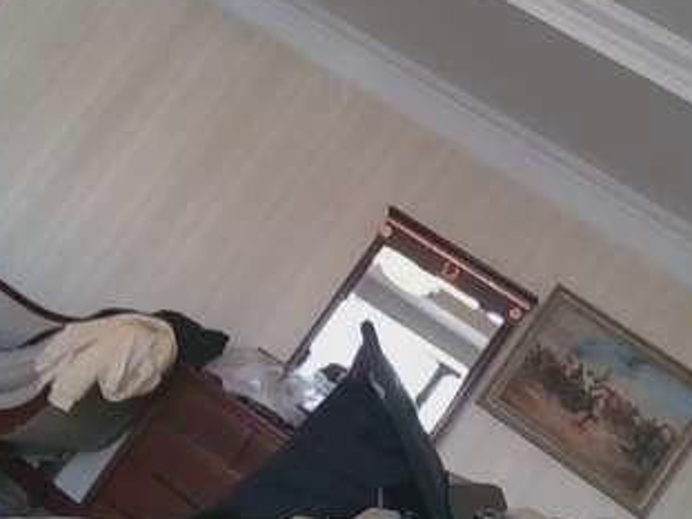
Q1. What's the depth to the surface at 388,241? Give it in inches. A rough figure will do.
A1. 149

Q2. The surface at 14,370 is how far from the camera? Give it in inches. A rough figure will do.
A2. 127

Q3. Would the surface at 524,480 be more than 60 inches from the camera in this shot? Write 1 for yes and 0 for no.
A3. 1

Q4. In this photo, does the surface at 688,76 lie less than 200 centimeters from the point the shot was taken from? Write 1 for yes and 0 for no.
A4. 0

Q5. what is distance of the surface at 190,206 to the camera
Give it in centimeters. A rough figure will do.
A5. 407

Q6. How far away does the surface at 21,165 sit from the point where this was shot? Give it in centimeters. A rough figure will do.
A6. 427

